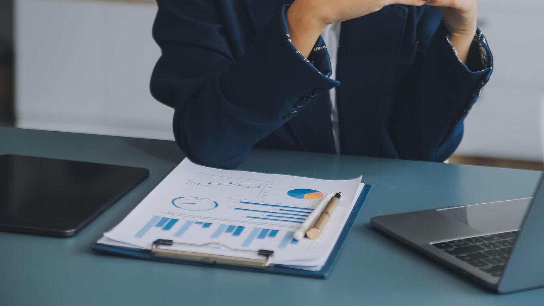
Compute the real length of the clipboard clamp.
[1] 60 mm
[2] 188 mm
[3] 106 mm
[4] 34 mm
[3]
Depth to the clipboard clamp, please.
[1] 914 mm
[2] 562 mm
[1]
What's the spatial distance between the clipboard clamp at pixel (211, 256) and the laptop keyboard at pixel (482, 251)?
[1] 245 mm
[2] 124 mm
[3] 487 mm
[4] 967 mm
[1]
